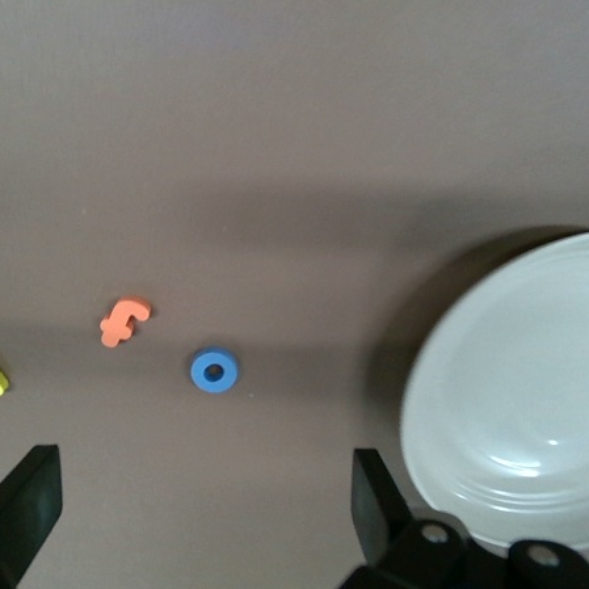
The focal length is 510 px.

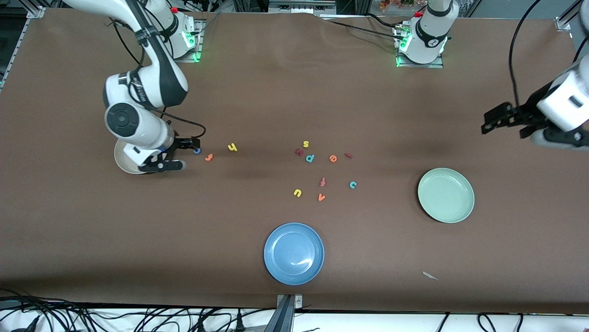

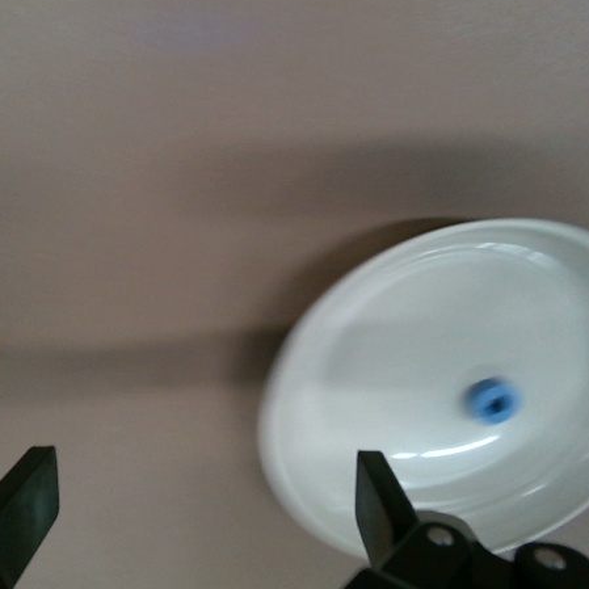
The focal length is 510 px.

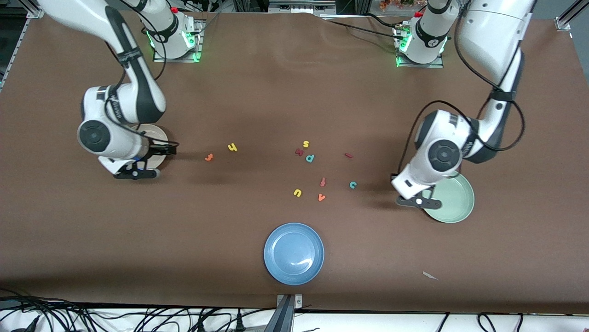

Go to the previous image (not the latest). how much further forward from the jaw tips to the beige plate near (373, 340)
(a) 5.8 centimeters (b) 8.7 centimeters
b
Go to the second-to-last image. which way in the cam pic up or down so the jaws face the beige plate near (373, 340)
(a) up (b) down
a
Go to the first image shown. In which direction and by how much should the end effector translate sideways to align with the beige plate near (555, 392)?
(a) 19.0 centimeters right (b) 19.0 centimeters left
a
